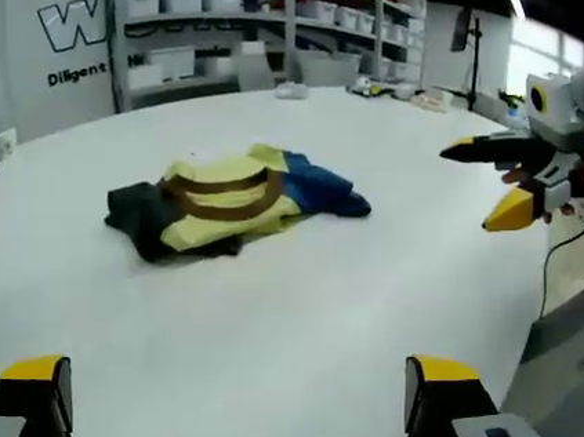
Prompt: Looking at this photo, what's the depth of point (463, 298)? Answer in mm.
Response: 271 millimetres

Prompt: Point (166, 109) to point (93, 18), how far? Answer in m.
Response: 1.91 metres

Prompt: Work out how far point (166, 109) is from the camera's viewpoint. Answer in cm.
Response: 88 centimetres

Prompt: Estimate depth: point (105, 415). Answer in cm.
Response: 14 centimetres

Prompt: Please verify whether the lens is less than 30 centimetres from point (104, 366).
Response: yes

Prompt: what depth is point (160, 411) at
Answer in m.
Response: 0.15 metres

